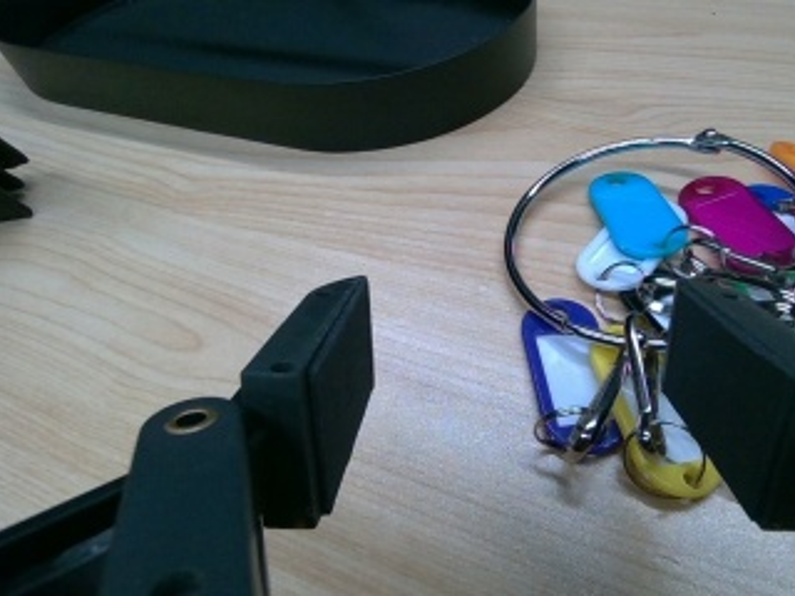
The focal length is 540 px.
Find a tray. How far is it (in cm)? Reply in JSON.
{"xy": [321, 68], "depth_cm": 26.7}
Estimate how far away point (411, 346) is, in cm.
15.4
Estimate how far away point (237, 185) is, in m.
0.21
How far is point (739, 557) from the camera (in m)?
0.11
